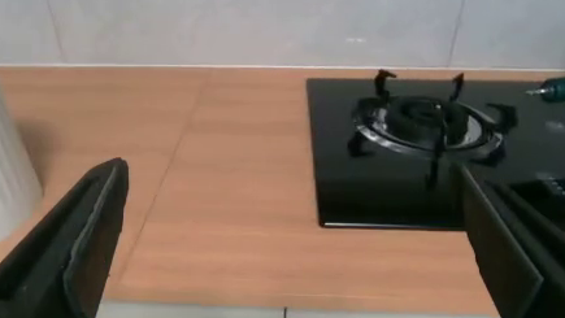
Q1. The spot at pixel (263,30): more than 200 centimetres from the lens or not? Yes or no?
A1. no

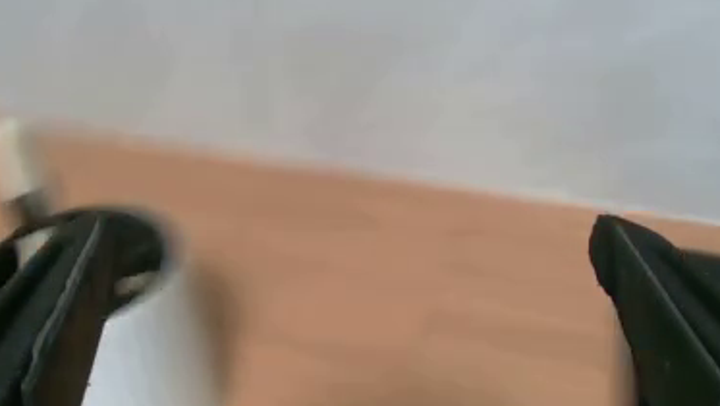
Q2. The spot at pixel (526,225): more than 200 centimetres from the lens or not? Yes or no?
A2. no

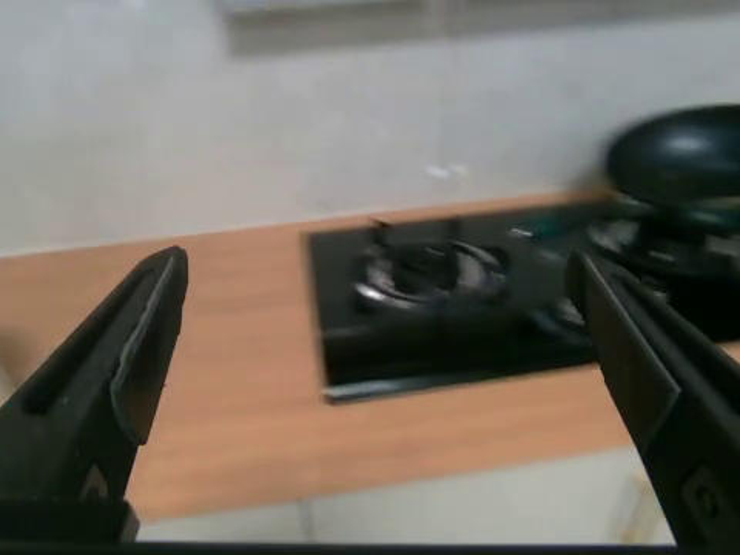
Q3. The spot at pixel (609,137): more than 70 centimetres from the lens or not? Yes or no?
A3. yes

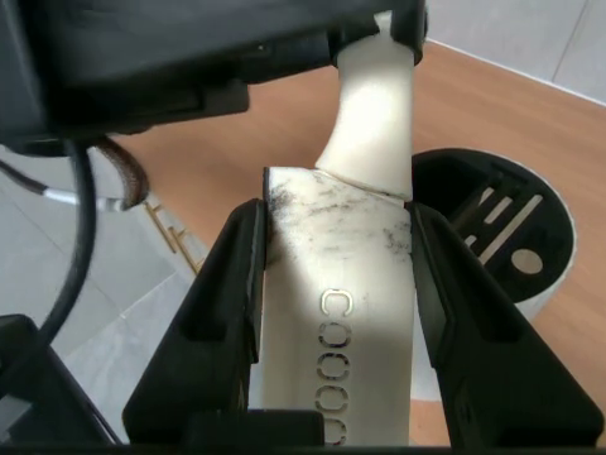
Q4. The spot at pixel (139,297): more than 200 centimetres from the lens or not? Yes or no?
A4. no

